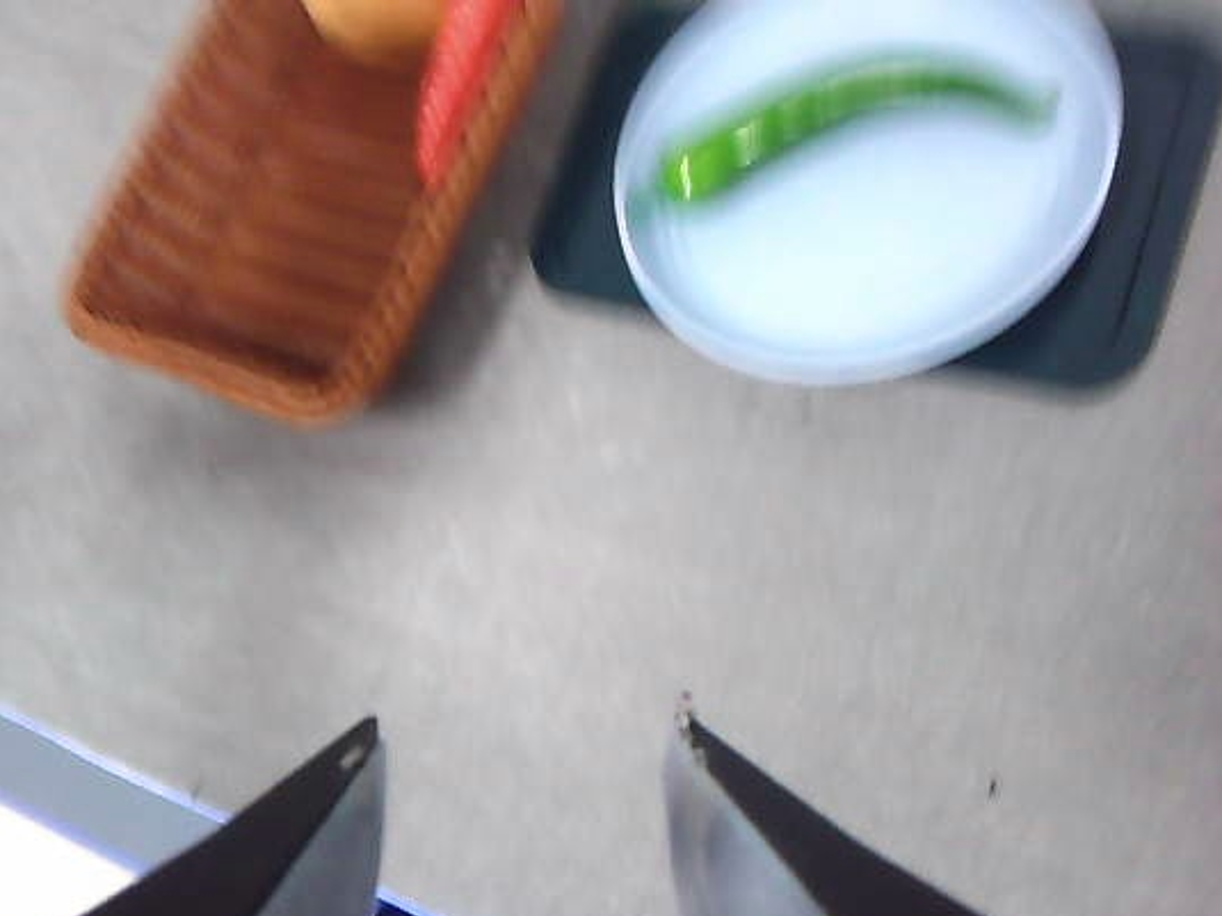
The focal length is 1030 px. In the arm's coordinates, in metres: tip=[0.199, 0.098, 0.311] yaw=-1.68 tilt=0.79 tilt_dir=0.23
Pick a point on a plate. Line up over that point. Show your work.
Plate: pixel (873, 275)
Going straight down, the gripper lands at: (775, 894)
Error right in the picture ≈ 0.062 m
Error up in the picture ≈ 0.249 m
Picture right, in the arm's axes = (cos(yaw), sin(yaw)) = (cos(-1.68), sin(-1.68)) = (-0.109, -0.994)
Picture up, in the arm's axes = (-sin(yaw), cos(yaw)) = (0.994, -0.109)
Move = error right · picture right + error up · picture up = 0.062 · (-0.109, -0.994) + 0.249 · (0.994, -0.109) = (0.241, -0.089) m
New position = tip + move = (0.199, 0.098) + (0.241, -0.089) = (0.440, 0.009) m
Length of the move = √(0.241² + (-0.089)²) = 0.257 m
Lined up to begin with (within 0.02 m)? 0.257 ≥ 0.02, so no
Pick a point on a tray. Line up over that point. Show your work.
Tray: pixel (1127, 320)
Going straight down, the gripper lands at: (775, 894)
Error right in the picture ≈ 0.152 m
Error up in the picture ≈ 0.210 m
Picture right, in the arm's axes = (cos(yaw), sin(yaw)) = (cos(-1.68), sin(-1.68)) = (-0.109, -0.994)
Picture up, in the arm's axes = (-sin(yaw), cos(yaw)) = (0.994, -0.109)
Move = error right · picture right + error up · picture up = 0.152 · (-0.109, -0.994) + 0.210 · (0.994, -0.109) = (0.192, -0.174) m
New position = tip + move = (0.199, 0.098) + (0.192, -0.174) = (0.391, -0.076) m
Length of the move = √(0.192² + (-0.174)²) = 0.259 m
Lined up to begin with (within 0.02 m)? 0.259 ≥ 0.02, so no
